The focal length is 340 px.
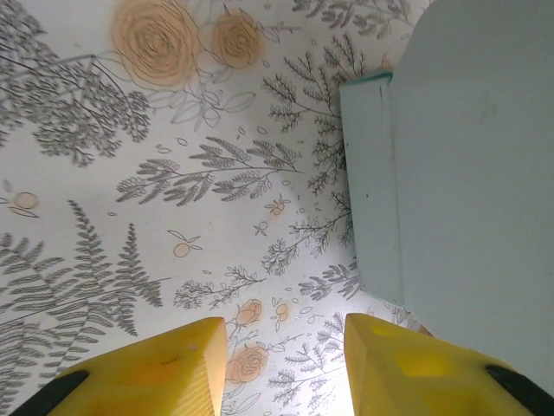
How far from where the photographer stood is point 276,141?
0.205 m

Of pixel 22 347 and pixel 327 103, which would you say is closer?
pixel 22 347

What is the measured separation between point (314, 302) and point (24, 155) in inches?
7.72

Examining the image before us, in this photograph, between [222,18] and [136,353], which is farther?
[222,18]

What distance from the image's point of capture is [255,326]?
224 mm

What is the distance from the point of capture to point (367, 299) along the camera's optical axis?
287mm

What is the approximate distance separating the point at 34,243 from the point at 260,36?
0.152 meters

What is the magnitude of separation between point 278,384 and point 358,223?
132 millimetres

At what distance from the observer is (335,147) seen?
0.232 metres

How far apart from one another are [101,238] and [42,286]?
31mm

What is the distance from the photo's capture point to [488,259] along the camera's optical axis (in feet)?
0.518

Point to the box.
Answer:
[467, 165]

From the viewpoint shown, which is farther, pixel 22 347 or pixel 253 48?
pixel 253 48

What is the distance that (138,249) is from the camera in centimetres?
17.1

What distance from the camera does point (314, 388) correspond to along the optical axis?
27.1 cm

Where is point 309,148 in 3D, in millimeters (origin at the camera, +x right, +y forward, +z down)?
(19, 220, -39)

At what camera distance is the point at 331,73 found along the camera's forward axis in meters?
0.218

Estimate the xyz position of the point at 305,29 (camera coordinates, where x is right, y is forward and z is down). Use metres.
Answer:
(0.015, 0.200, -0.107)
